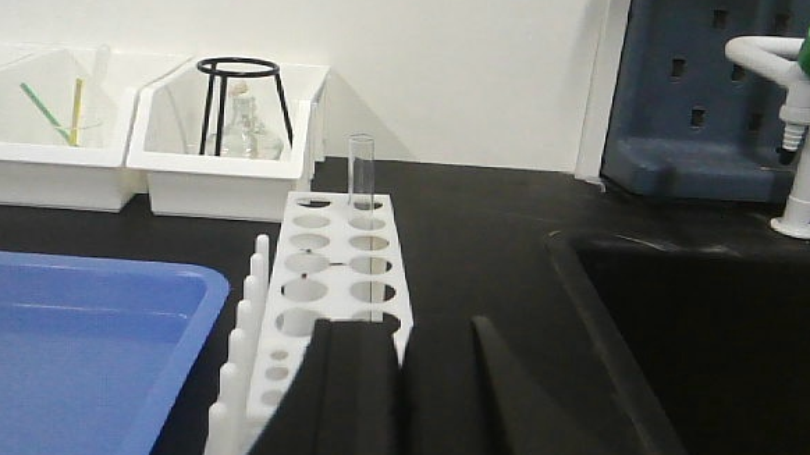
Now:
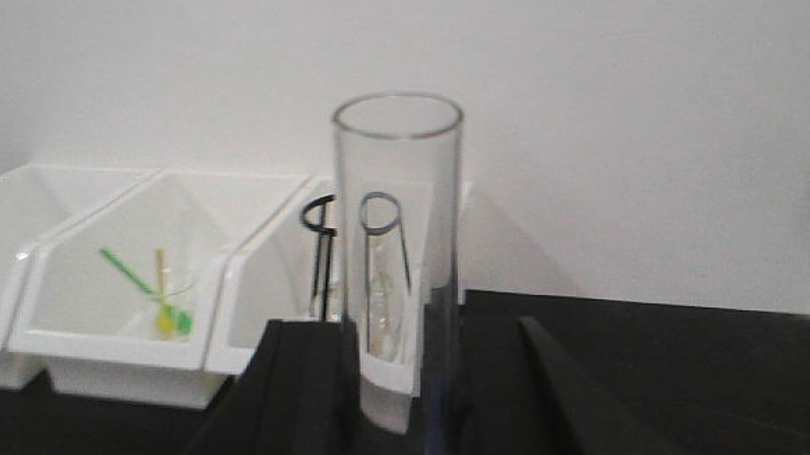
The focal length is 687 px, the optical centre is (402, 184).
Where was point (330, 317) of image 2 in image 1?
[222, 152]
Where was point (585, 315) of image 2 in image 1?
[413, 170]
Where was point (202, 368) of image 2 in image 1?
[123, 164]
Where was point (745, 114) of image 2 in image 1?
[527, 19]
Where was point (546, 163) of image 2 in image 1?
[388, 51]
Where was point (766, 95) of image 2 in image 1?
[541, 5]
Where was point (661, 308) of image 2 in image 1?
[468, 167]
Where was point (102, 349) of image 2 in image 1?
[30, 154]
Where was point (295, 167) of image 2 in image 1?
[183, 47]
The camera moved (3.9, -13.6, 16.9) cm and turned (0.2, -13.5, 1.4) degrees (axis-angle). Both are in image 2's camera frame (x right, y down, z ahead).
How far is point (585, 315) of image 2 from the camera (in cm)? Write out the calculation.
In image 1: (413, 170)
Lens distortion: small
With the camera's turn undone = (413, 170) rotated by (-0.2, 13.5, -1.4) degrees = (578, 170)
Shift in y = 170 - 315 = -145 px
Pixels from centre = 170 - 184 = -14 px
Depth = (focal length × move down - pixels from centre × move ahead) / shift = (687 × (-13.6) - (-14) × 16.9) / (-145) = (-9343.2 - (-236.6)) / (-145) = -9106.6 / (-145) = 62.8 cm
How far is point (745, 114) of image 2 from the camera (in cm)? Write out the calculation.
In image 1: (527, 19)
Lens distortion: small
With the camera's turn undone = (527, 19) rotated by (-0.2, 13.5, -1.4) degrees = (700, 4)
Shift in y = 4 - 114 = -110 px
Pixels from centre = 4 - 184 = -180 px
Depth = (focal length × move down - pixels from centre × move ahead) / shift = (687 × (-13.6) - (-180) × 16.9) / (-110) = (-9343.2 - (-3042)) / (-110) = -6301.2 / (-110) = 57.3 cm
